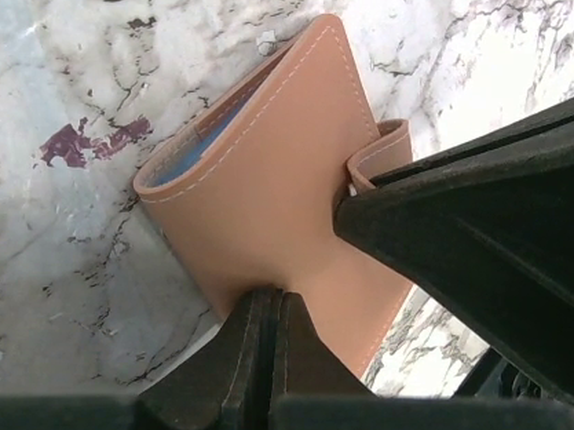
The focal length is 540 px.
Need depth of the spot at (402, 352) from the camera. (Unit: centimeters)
24.3 centimeters.
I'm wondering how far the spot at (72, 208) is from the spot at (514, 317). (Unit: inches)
4.2 inches.
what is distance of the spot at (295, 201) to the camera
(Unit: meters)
0.145 meters.
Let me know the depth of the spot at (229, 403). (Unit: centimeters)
7.3 centimeters.
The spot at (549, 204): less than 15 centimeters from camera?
Yes.
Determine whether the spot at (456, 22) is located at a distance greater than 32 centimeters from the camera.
No.
